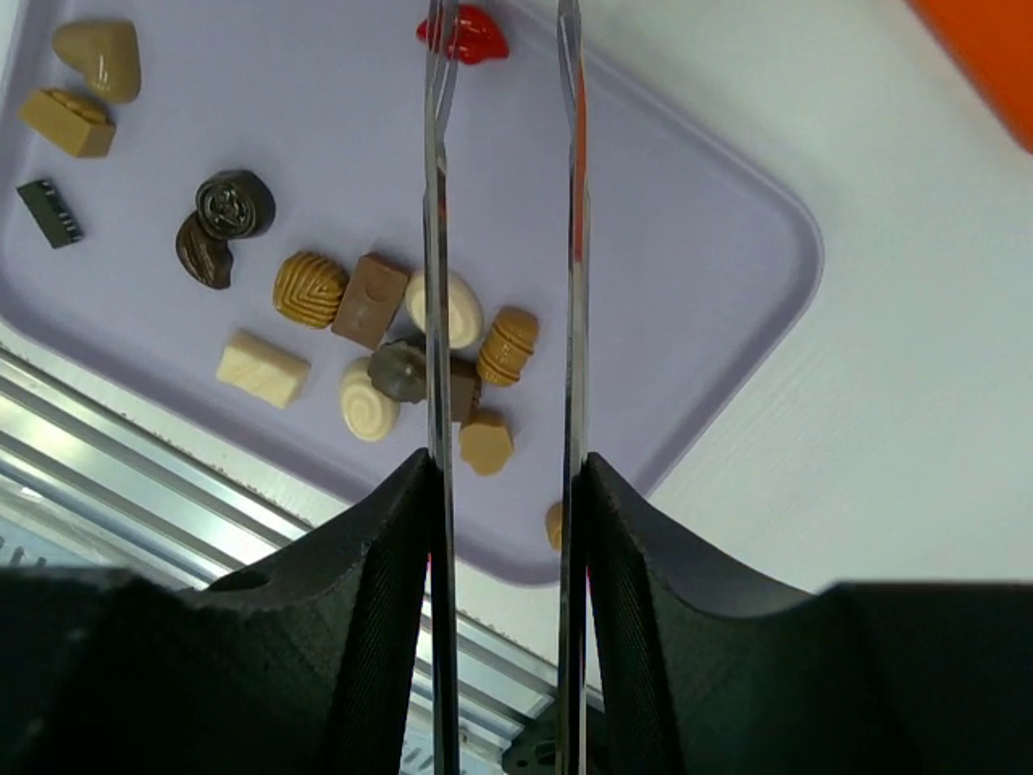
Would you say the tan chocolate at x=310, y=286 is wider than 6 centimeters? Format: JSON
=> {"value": false}
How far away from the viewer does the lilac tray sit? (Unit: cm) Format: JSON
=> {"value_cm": 24.0}
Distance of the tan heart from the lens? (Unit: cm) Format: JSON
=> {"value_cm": 22.8}
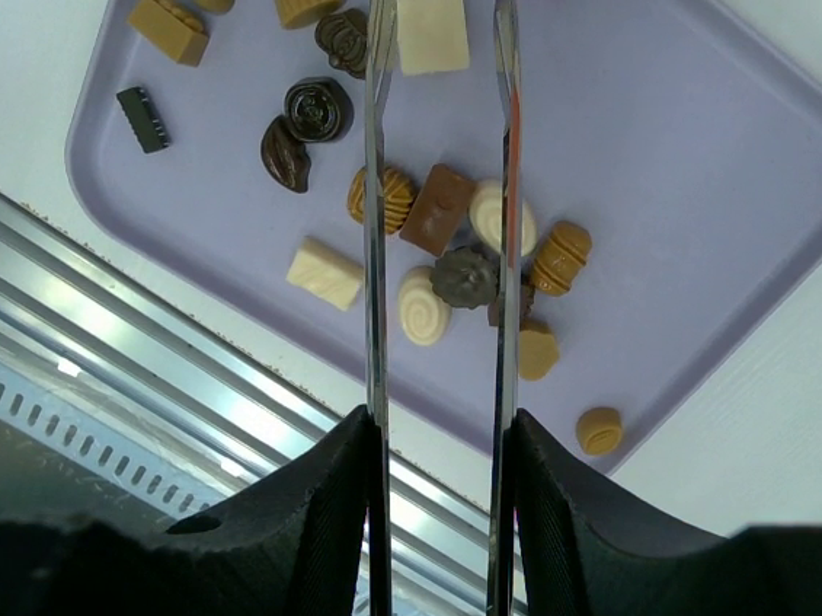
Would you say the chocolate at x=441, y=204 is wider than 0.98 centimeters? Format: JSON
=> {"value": true}
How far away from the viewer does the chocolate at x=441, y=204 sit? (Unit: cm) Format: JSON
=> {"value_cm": 24.5}
